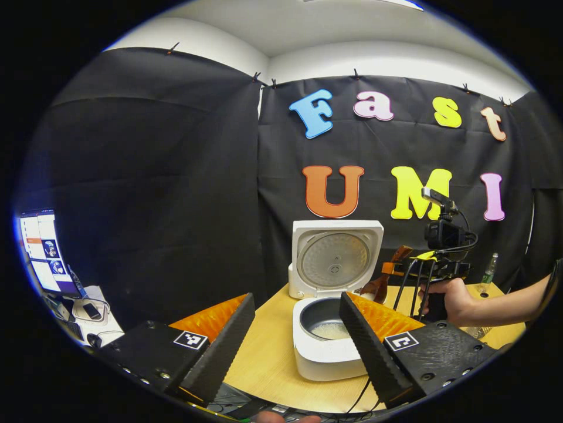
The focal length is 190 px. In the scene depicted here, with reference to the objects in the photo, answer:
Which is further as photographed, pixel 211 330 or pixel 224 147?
pixel 224 147

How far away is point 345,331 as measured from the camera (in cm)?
40.2

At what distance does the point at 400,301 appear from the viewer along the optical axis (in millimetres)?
547

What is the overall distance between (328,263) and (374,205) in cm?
52.4

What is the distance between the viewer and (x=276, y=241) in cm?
100.9

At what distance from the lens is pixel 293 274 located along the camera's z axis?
45.8 centimetres

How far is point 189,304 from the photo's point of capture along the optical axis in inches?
27.31

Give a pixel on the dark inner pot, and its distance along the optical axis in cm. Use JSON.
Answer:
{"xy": [324, 321], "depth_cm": 45.2}

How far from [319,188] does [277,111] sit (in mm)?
597

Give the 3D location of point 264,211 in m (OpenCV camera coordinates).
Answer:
(-0.095, -0.002, 1.022)

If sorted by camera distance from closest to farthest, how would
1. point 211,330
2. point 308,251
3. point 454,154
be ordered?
point 211,330, point 308,251, point 454,154

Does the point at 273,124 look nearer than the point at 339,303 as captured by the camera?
No

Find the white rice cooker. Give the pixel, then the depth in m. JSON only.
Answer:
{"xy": [328, 346], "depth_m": 0.262}

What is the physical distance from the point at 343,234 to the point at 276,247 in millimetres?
635

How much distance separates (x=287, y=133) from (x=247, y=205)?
498 mm

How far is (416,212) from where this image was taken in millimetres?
733

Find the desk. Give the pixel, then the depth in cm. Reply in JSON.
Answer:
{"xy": [270, 352], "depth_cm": 36.3}

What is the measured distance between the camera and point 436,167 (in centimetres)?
66.5

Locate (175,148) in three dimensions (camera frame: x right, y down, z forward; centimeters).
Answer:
(-45.3, -29.5, 65.9)

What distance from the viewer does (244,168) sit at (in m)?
0.934
